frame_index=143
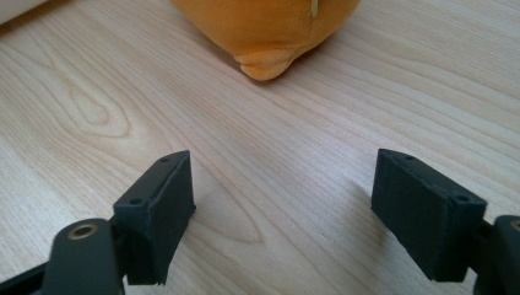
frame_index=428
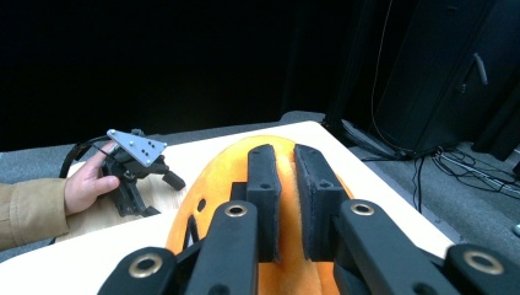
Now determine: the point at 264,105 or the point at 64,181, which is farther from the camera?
point at 264,105

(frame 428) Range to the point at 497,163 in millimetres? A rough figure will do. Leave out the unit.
1763

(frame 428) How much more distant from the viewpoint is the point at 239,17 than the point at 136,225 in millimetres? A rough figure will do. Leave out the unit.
985

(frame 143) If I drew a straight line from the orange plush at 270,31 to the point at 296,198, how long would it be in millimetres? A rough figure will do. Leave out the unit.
69

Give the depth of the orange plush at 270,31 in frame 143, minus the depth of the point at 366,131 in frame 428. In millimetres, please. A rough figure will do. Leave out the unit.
-1677

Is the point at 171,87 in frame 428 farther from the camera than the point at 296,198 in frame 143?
Yes

